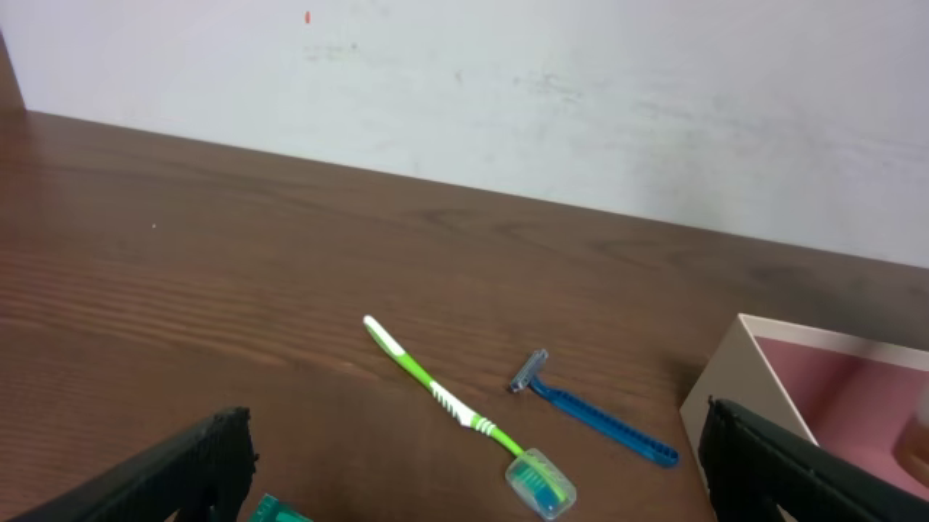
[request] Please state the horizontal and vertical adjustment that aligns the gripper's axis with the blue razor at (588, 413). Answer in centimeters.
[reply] Right 8.2 centimeters; down 16.2 centimeters.
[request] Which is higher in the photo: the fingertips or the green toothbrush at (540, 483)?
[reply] The fingertips.
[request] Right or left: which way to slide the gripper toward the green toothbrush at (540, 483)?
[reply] Right.
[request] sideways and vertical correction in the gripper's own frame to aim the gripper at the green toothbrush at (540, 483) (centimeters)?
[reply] Right 4.0 centimeters; down 15.2 centimeters.
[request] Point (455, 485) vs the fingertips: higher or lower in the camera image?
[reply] Lower.
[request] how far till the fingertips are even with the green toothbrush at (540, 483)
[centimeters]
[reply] 10.8 centimeters.
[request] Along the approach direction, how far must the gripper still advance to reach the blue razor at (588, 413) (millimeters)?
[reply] 172 millimeters.
